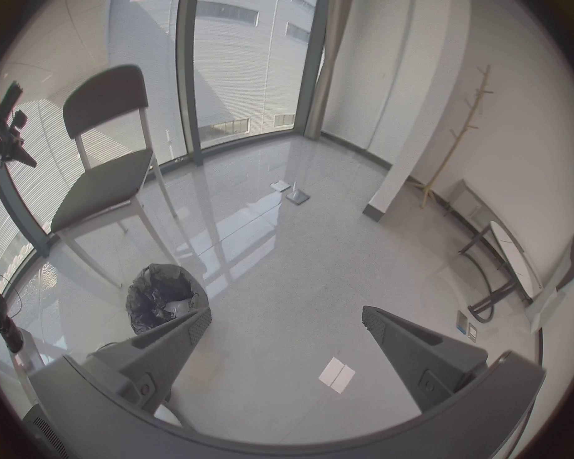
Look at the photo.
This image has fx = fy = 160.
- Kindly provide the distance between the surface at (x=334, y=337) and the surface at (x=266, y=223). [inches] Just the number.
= 26.3
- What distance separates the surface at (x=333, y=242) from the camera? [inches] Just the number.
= 35.4
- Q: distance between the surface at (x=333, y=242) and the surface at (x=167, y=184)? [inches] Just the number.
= 48.9
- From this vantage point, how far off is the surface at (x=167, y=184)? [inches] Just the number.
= 39.8
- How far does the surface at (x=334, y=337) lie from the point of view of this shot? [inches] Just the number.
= 22.3
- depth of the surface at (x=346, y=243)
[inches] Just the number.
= 35.7
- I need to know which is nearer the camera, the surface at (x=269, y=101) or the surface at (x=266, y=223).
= surface at (x=266, y=223)
